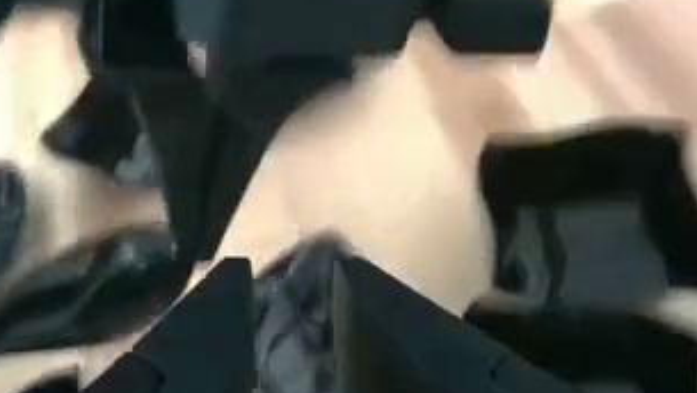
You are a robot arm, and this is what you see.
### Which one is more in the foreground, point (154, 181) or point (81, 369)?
Point (81, 369).

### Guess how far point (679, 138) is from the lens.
~34.2cm.

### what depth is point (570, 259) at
~35.5cm.

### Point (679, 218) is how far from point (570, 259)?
~4.7cm.

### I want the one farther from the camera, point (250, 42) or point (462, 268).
Point (462, 268).

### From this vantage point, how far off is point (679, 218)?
~34.2cm.

